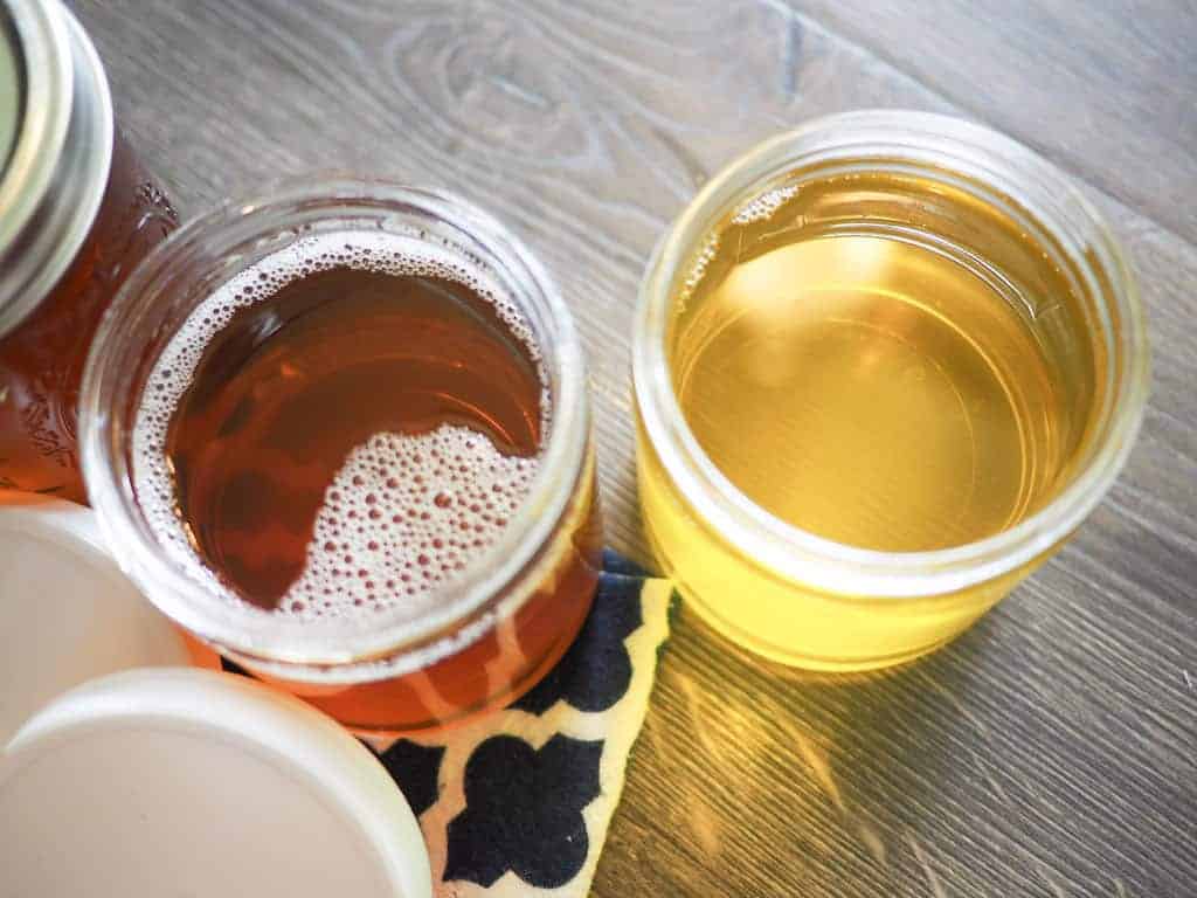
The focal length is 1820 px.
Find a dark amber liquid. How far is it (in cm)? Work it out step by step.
Pixel: (336, 407)
Endpoints: (267, 299), (507, 698)
Span in the image = sqrt((507 - 267)^2 + (698 - 299)^2) = 466 px
True span ≈ 7.8 cm
Distance from the camera = focal length * true span / span in the image = 1820 * 7.8 / 466 = 30.5 cm
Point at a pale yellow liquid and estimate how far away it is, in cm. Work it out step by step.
Pixel: (866, 407)
Endpoints: (755, 648), (967, 199)
Span in the image = sqrt((967 - 755)^2 + (648 - 199)^2) = 497 px
True span ≈ 8.7 cm
Distance from the camera = focal length * true span / span in the image = 1820 * 8.7 / 497 = 31.9 cm
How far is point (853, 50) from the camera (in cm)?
35.9
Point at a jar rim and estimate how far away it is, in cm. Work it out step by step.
Pixel: (815, 547)
Endpoints: (794, 580), (981, 128)
Span in the image = sqrt((981 - 794)^2 + (580 - 128)^2) = 489 px
True span ≈ 7.7 cm
Distance from the camera = focal length * true span / span in the image = 1820 * 7.7 / 489 = 28.7 cm
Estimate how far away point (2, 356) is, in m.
0.30
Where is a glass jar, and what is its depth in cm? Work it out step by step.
Pixel: (963, 227)
Endpoints: (753, 648), (1007, 140)
Span in the image = sqrt((1007 - 753)^2 + (648 - 140)^2) = 568 px
True span ≈ 9.4 cm
Distance from the camera = focal length * true span / span in the image = 1820 * 9.4 / 568 = 30.1 cm
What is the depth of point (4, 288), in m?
0.28
